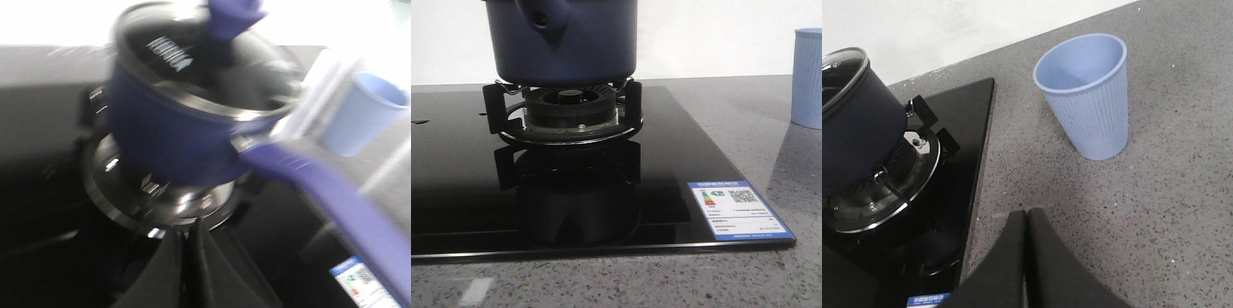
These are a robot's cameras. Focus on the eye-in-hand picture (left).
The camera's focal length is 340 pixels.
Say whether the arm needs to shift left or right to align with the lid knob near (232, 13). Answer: right
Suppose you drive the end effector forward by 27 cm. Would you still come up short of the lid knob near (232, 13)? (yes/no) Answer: no
